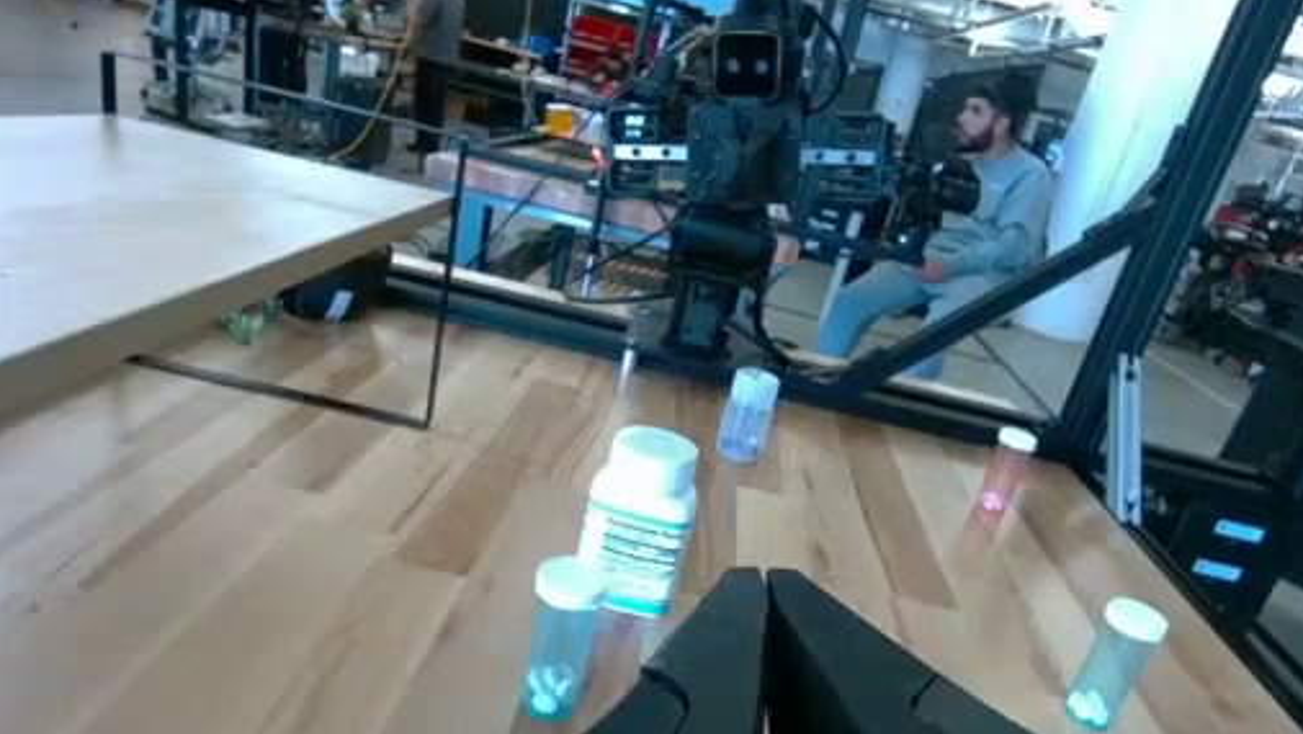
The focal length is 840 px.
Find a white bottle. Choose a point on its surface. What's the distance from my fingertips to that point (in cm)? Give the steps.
Where the fingertips would meet: at (777, 611), depth ≈ 11.0 cm
White bottle: at (639, 508), depth ≈ 37.6 cm
Ahead = object depth - fingertip depth = 37.6 - 11.0 = 26.6 cm
Right of the fingertips ≈ -3.7 cm
Down from the fingertips ≈ 0.0 cm
Straight-line distance = sqrt(ahead^2 + right^2 + down^2) = sqrt(26.6^2 + (-3.7)^2 + 0.0^2) = 26.9 cm
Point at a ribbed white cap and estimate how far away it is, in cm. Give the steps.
Pixel: (652, 454)
Opposite edges: (611, 449), (694, 469)
Size in pixels = sqrt((694 - 611)^2 + (469 - 449)^2) = 85 px
Physical size ≈ 3.8 cm
Distance from the camera = focal length * physical size / size in pixels = 840 * 3.8 / 85 = 37.6 cm
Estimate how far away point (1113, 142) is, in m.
3.38
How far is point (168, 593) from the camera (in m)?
0.34
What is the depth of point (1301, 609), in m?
2.75
